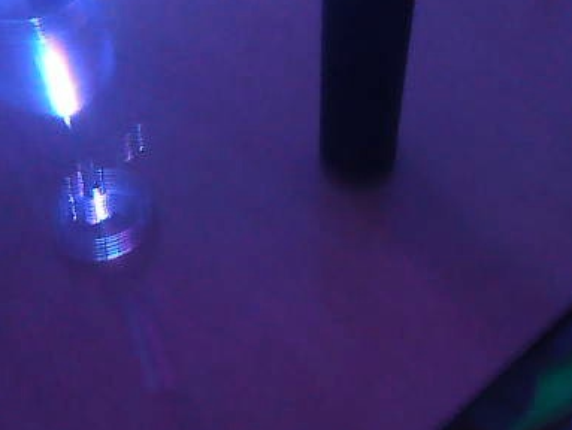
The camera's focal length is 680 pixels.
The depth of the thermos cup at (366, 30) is 0.45 meters.
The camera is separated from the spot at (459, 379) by 0.43 meters.
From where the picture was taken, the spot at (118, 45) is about 0.69 meters away.
